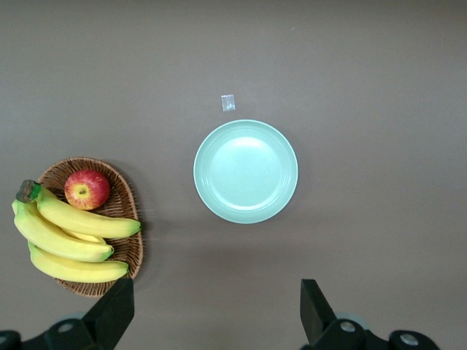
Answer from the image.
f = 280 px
> Is the mint-green plate at (245, 169) more than 170 millimeters distant from the gripper fingertips along a straight line?
(A) No (B) Yes
(B) Yes
> For the mint-green plate at (245, 169), the stationary target, which direction must the wicker basket at (120, 205) be moved horizontally in the image?
(A) right (B) left
(A) right
> To reach the red apple, which way would the mint-green plate at (245, 169) need to slide across the image, right or left?
(A) right (B) left
(B) left
